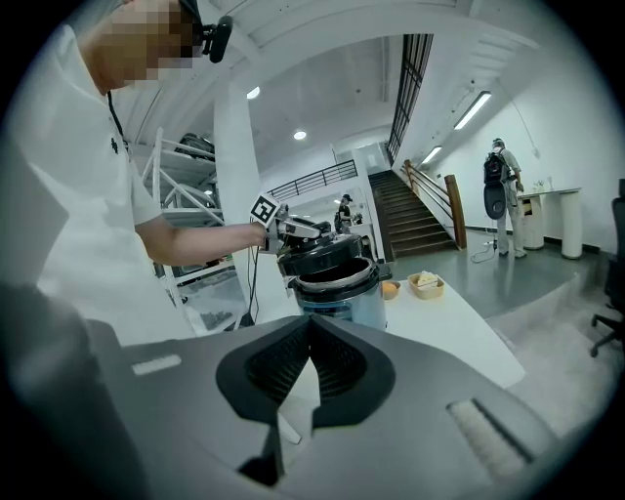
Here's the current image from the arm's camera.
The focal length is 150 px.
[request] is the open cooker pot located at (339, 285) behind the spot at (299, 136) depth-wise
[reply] no
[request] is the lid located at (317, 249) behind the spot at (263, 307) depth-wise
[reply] no
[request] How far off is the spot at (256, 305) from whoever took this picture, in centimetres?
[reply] Its depth is about 101.2 centimetres.
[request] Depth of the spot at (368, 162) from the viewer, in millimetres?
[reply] 6168 millimetres or so.
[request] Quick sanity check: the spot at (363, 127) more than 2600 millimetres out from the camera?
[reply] yes
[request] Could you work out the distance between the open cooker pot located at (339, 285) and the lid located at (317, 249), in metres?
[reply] Around 0.091 metres.
